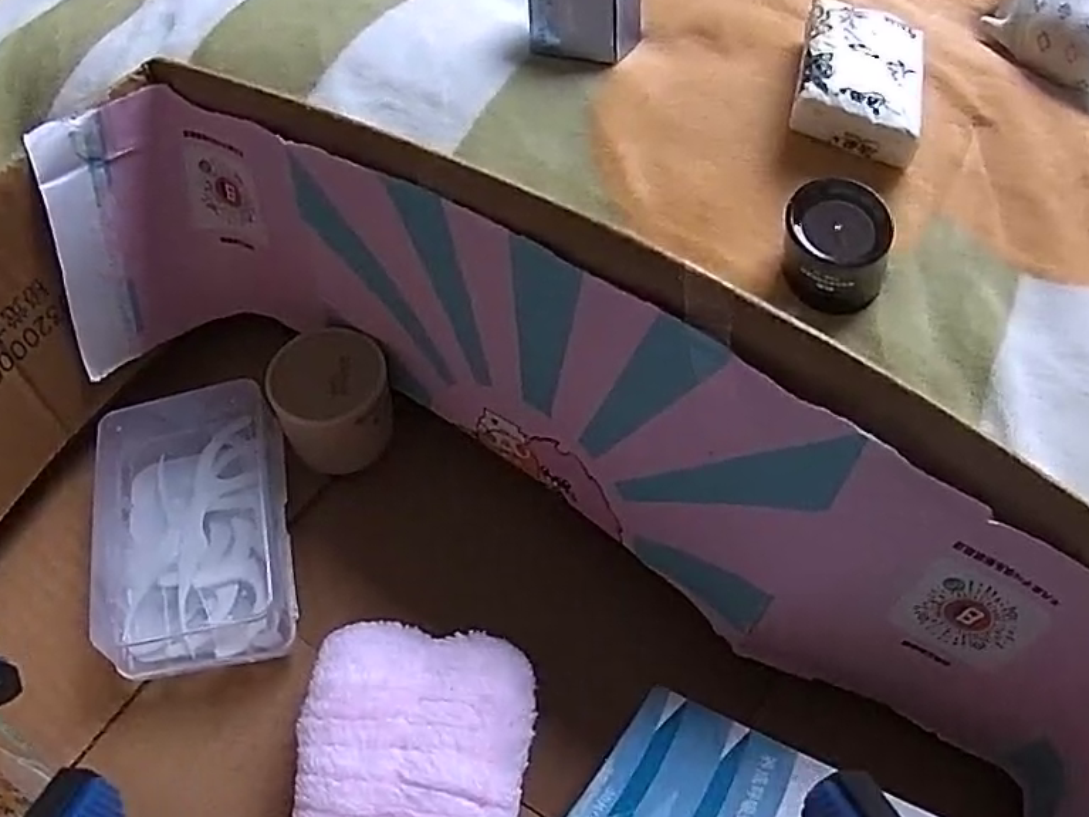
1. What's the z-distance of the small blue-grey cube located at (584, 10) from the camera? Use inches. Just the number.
9.9
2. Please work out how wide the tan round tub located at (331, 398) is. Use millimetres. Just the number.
30
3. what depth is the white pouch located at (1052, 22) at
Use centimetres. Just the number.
24.1
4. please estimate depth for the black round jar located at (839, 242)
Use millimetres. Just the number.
223
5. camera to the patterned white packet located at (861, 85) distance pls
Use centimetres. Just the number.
24.0
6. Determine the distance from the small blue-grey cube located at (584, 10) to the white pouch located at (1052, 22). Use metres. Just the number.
0.199
